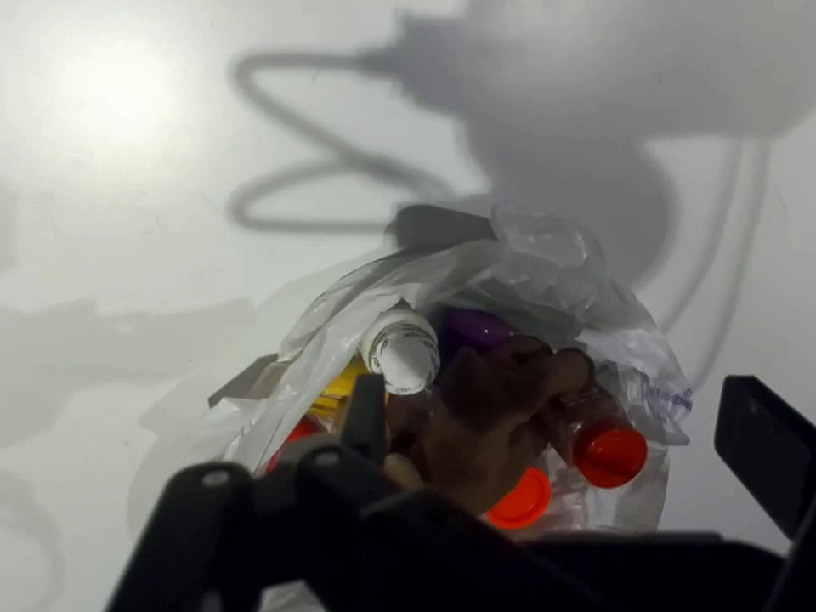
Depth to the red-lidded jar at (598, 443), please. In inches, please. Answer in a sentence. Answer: The z-distance from the camera to the red-lidded jar at (598, 443) is 14.5 in.
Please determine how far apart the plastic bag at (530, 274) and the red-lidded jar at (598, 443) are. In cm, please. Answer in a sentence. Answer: The distance of the plastic bag at (530, 274) from the red-lidded jar at (598, 443) is about 10.9 cm.
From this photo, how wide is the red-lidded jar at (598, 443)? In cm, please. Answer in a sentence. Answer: The real-world width of the red-lidded jar at (598, 443) is close to 6.3 cm.
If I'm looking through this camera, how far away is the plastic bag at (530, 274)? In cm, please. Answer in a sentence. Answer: The estimated depth of the plastic bag at (530, 274) from the camera is 34.7 cm.
